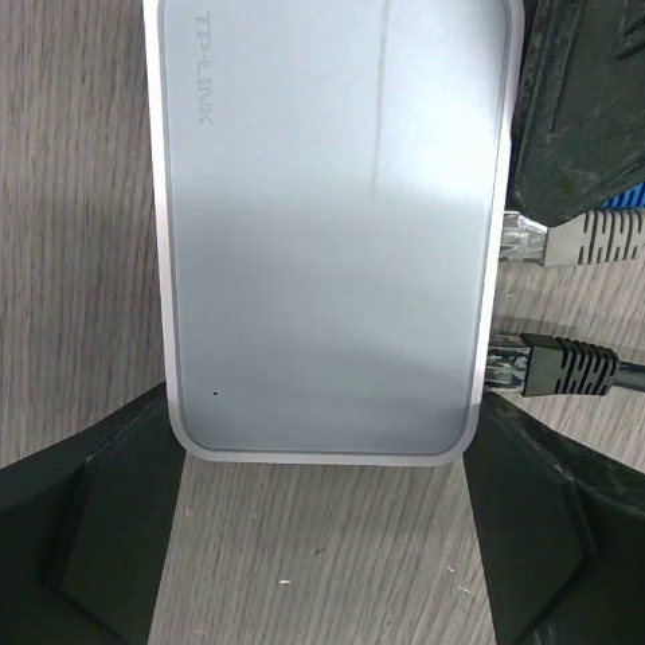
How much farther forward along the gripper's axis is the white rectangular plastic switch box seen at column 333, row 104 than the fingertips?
1.8 cm

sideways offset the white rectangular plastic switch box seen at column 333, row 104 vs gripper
right by 0.4 cm

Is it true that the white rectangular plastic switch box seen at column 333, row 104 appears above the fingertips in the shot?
yes

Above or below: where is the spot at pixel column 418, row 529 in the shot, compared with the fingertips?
below

